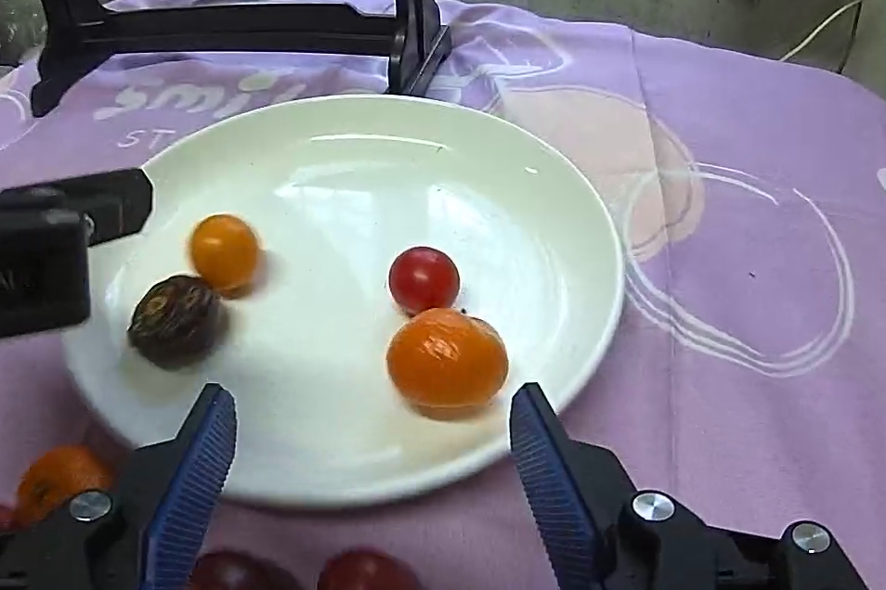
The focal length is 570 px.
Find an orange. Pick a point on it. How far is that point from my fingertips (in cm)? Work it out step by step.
Where the fingertips would meet: pixel (379, 407), depth ≈ 12.9 cm
Orange: pixel (446, 361), depth ≈ 19.2 cm
Forward = object depth − fingertip depth = 19.2 − 12.9 = 6.3 cm
Right of the fingertips ≈ 2.3 cm
Down from the fingertips ≈ 0.2 cm
Total distance = √(forward² + right² + down²) = √(6.3² + 2.3² + 0.2²) = 6.7 cm
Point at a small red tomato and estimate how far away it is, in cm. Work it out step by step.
Location: (425, 276)
Opposite edges: (388, 286), (457, 271)
Size in pixels = √((457 − 388)² + (286 − 271)²) = 71 px
Actual size ≈ 3.0 cm
Distance = focal length × actual size / size in pixels = 570 × 3.0 / 71 = 24.1 cm
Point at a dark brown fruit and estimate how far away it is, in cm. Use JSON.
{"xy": [177, 319], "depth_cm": 22.5}
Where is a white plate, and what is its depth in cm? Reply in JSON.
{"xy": [337, 181], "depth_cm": 32.4}
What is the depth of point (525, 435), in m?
0.111
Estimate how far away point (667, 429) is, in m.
0.198
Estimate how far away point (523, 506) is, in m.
0.187
